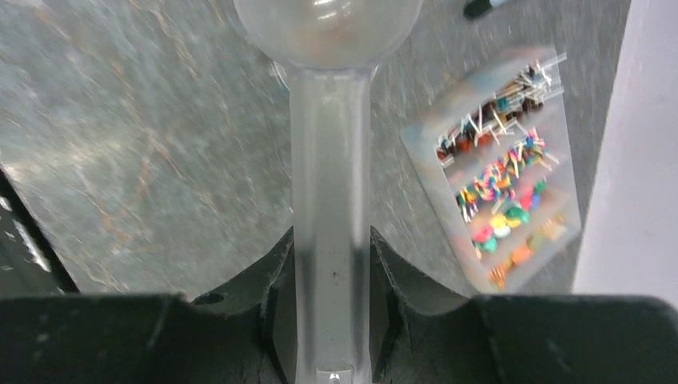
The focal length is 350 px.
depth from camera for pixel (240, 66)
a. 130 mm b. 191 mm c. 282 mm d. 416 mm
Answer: c. 282 mm
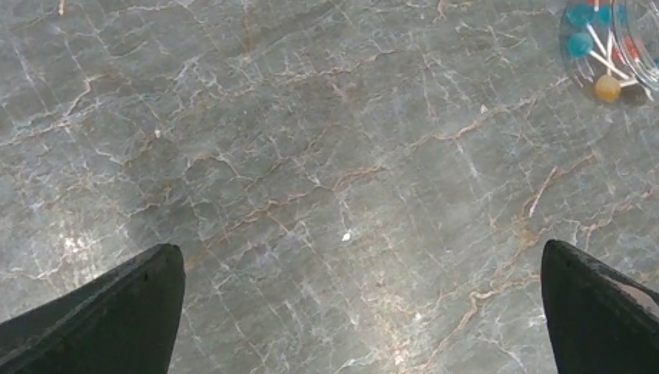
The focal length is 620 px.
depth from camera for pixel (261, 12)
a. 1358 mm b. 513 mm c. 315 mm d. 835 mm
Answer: c. 315 mm
